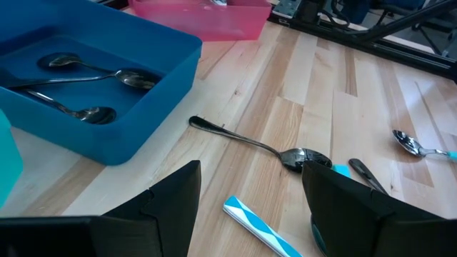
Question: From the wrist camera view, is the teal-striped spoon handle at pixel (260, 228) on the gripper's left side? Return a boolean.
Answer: false

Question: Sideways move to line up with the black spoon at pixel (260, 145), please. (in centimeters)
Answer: 2.5 centimeters right, approximately.

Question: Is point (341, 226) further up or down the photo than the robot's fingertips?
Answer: Point (341, 226) is further down in the photo.

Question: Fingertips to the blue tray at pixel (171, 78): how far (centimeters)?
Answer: Roughly 16.7 centimeters.

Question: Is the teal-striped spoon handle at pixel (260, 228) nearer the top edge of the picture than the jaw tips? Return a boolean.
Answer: False.

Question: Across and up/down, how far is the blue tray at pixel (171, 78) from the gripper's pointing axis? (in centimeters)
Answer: Move the gripper 7.2 centimeters left and 2.4 centimeters up.

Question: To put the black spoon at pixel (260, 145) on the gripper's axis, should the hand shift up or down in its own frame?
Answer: You'd move down.

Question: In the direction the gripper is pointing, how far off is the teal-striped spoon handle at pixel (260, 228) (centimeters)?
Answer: 6.2 centimeters.

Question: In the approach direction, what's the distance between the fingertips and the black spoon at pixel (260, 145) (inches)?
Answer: 6.2 inches.

